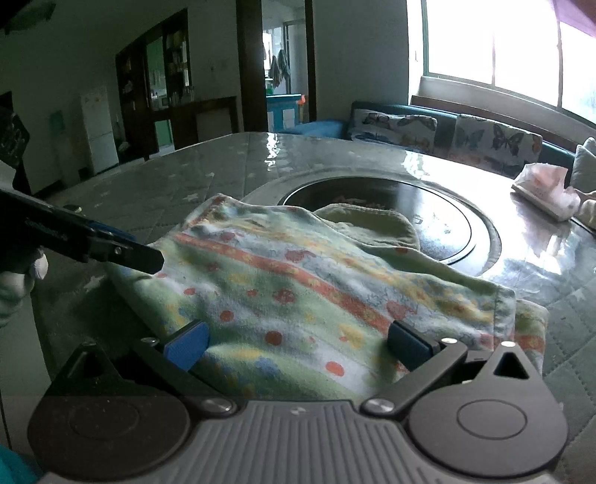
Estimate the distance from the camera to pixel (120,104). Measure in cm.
347.5 cm or so.
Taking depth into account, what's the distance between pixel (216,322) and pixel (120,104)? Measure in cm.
Around 521.4 cm.
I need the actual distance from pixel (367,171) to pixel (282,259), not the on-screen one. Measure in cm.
Somewhere around 30.6 cm.
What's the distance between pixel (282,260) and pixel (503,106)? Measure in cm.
I get 258.7 cm.
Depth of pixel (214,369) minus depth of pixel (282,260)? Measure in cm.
Around -6.3 cm, I think.
